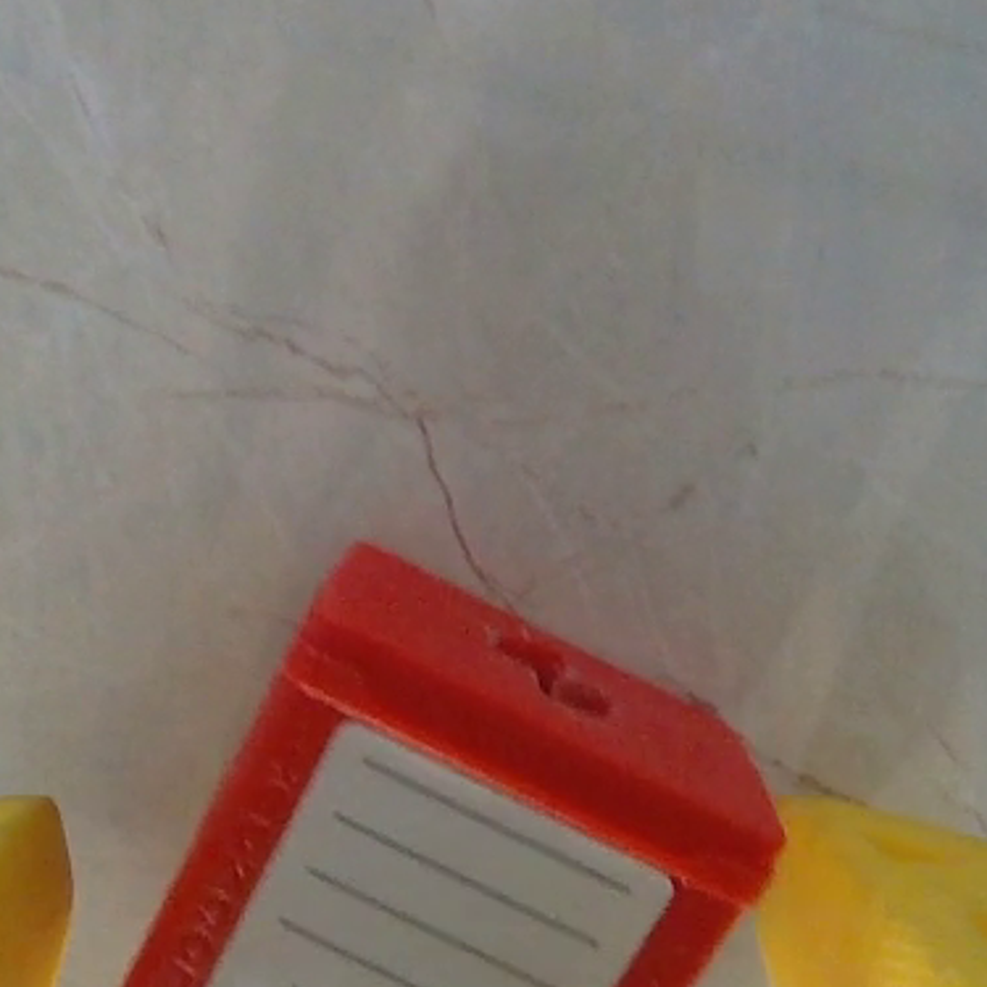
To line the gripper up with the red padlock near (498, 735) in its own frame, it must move 2.3 centimeters up.
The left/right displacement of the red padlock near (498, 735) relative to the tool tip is 0.6 centimeters to the right.
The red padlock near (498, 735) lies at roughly 7.3 centimeters from the camera.
